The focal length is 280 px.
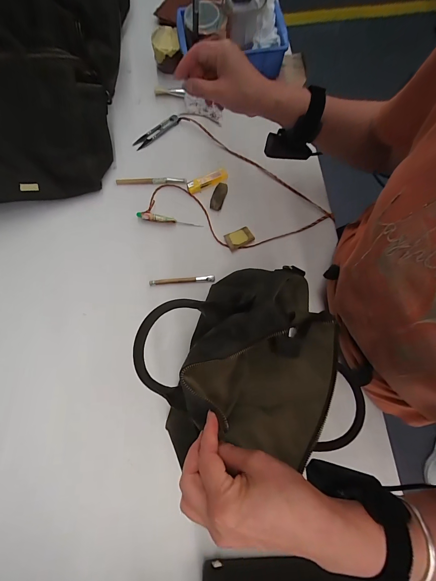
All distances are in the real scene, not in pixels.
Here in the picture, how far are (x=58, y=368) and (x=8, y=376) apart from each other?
89 millimetres

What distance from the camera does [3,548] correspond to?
0.396 metres

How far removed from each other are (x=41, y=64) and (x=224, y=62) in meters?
0.280

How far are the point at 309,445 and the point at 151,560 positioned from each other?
0.972 ft

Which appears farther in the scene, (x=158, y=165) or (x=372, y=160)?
(x=158, y=165)

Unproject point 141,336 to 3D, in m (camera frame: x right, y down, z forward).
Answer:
(-0.079, 0.047, 0.287)

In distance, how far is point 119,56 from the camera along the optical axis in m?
0.531

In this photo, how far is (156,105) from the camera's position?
1.872 ft

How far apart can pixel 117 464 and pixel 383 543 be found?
1.176ft

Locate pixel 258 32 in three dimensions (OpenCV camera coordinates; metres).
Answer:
(0.076, -0.491, 0.526)

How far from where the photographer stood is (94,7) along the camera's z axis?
428 millimetres

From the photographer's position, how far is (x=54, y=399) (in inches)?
17.62

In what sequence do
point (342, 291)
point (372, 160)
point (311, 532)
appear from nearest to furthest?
point (311, 532) → point (342, 291) → point (372, 160)

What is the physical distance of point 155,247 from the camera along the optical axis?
493 millimetres

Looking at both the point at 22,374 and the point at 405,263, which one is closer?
the point at 405,263

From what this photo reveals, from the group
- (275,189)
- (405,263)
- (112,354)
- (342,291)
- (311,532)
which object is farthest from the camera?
(275,189)

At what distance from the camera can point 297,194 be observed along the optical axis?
517 millimetres

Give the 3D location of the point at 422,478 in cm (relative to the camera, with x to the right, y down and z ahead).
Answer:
(80.9, 74.4, 109.5)

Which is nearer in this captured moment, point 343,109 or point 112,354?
point 343,109

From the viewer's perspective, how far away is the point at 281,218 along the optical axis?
51.1 cm

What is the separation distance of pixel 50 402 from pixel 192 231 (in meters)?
0.369

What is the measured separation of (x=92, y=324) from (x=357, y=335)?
399 millimetres

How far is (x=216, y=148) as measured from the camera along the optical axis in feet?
1.735
